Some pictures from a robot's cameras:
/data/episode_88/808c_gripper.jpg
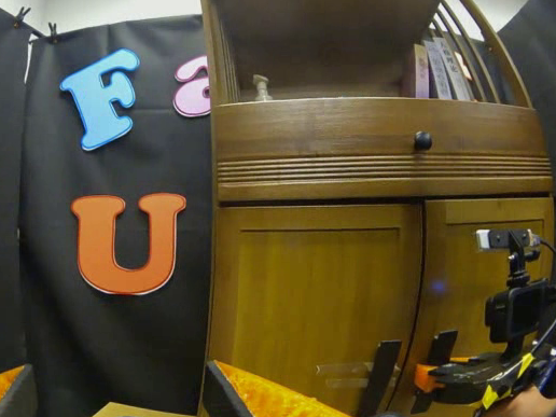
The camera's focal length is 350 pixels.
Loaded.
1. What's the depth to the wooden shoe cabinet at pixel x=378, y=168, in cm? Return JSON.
{"estimate_cm": 43.4}
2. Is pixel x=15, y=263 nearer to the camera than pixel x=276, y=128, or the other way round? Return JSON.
{"estimate": "pixel x=276, y=128"}
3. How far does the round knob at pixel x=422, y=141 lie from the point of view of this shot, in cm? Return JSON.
{"estimate_cm": 42.8}
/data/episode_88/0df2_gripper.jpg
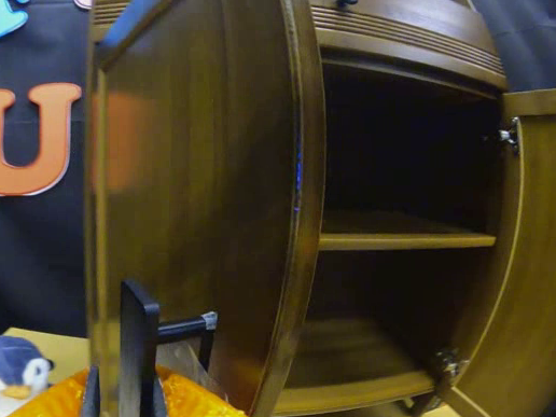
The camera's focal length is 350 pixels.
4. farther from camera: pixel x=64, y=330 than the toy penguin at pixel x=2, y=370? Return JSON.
{"estimate": true}
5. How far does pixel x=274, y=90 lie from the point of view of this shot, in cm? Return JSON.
{"estimate_cm": 12.8}
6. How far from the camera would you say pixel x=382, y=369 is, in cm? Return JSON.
{"estimate_cm": 52.6}
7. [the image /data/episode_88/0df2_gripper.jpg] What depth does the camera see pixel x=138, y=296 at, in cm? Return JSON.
{"estimate_cm": 12.0}
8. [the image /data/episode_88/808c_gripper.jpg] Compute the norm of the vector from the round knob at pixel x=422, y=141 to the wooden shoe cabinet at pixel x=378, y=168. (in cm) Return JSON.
{"estimate_cm": 8.0}
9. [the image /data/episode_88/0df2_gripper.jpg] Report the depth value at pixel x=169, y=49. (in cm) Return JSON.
{"estimate_cm": 18.6}
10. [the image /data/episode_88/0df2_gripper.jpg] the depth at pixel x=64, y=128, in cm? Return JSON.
{"estimate_cm": 63.9}
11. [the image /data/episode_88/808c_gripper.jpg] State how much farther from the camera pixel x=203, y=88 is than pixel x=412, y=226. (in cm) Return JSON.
{"estimate_cm": 49.8}
